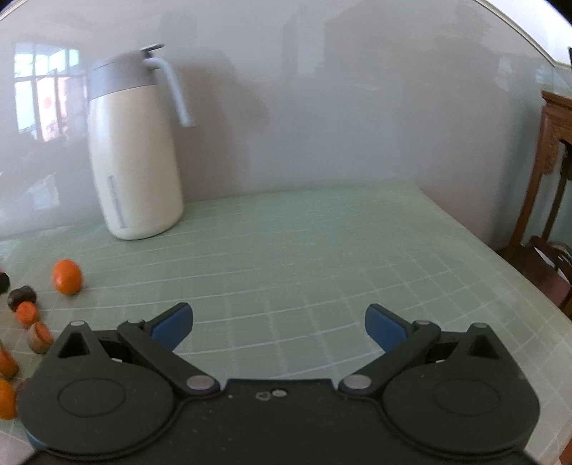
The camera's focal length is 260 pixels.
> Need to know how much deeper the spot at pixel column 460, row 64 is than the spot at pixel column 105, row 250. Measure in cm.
7.8cm
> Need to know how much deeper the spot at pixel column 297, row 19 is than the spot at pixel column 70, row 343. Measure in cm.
27.3cm
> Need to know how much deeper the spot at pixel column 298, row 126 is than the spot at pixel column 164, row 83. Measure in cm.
11.3cm
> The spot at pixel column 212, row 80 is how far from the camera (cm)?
37.2cm
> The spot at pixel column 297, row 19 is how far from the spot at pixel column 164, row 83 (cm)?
24.8cm
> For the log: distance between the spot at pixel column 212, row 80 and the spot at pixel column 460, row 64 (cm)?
55.2cm
